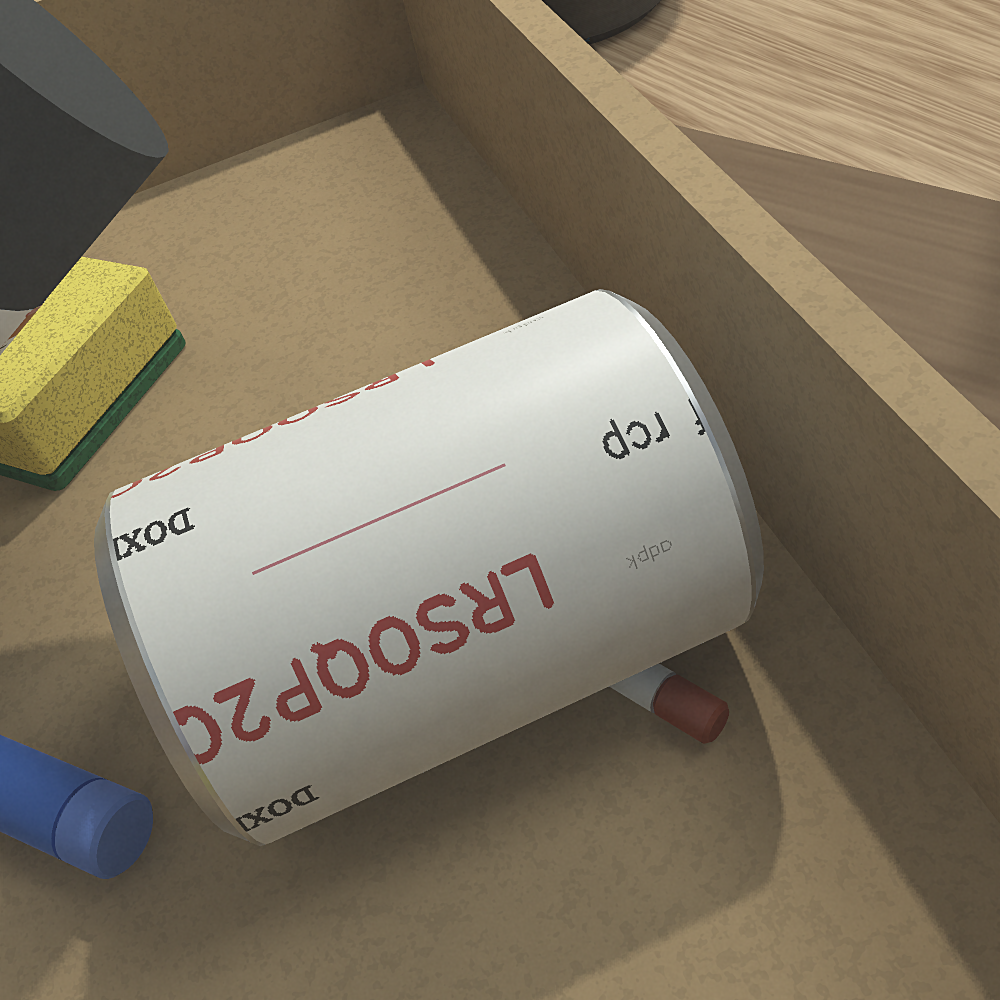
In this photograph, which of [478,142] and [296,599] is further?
[478,142]

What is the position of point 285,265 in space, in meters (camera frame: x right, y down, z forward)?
(-0.070, -0.076, 0.356)

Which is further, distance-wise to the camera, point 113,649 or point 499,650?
point 113,649

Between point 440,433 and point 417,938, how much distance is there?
0.097 metres

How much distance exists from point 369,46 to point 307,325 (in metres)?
0.128

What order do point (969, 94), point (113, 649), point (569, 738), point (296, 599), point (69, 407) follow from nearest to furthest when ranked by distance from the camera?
point (296, 599) → point (569, 738) → point (113, 649) → point (69, 407) → point (969, 94)

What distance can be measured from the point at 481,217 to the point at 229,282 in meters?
0.084

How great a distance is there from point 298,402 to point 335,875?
5.53 inches

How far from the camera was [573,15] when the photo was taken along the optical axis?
1.315 ft

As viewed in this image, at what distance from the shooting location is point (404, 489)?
0.186m

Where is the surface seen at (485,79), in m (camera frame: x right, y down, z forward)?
(-0.004, -0.126, 0.329)

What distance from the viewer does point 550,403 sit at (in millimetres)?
191

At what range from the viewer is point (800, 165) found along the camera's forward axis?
1.131 feet

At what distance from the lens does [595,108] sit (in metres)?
0.250

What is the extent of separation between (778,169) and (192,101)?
0.203 m

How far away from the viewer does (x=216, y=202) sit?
387 mm

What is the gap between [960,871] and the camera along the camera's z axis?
0.654 feet

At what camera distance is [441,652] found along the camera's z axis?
18.5cm

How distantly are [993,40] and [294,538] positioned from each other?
318 millimetres

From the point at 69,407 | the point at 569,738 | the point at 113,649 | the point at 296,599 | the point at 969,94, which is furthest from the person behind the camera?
the point at 969,94

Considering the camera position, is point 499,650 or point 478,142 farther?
point 478,142

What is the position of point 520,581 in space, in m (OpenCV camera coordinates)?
(0.003, 0.014, 0.185)

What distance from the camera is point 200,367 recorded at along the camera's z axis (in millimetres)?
331
